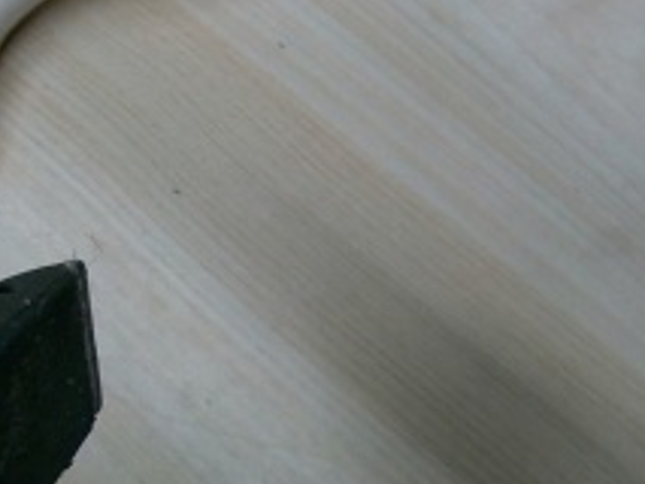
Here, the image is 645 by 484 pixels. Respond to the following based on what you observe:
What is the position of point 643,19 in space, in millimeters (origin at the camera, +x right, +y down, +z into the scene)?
(73, -50, 144)

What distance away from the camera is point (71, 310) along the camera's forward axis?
0.084m

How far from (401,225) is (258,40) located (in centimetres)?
5.7

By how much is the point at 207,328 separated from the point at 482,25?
0.095m

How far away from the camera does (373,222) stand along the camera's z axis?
0.150 meters

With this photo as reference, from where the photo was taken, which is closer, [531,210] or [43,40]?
[531,210]

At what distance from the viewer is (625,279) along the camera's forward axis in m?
0.140

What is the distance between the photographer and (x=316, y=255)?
0.498ft

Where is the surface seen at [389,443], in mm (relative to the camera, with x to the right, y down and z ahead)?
(15, 45, 145)

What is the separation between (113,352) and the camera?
0.158m

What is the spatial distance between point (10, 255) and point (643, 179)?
0.492 ft

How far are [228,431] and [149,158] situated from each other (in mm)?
67

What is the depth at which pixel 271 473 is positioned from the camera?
149mm

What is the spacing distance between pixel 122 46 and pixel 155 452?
0.099 metres

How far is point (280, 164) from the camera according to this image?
15.6 cm

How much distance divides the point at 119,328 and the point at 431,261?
7.5cm

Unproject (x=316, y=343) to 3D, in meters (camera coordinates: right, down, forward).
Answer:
(-0.001, 0.023, 0.150)

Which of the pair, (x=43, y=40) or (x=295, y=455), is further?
(x=43, y=40)

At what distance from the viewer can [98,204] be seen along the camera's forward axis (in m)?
0.162

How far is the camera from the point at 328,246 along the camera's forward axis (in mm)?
152

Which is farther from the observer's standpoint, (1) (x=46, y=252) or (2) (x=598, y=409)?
(1) (x=46, y=252)
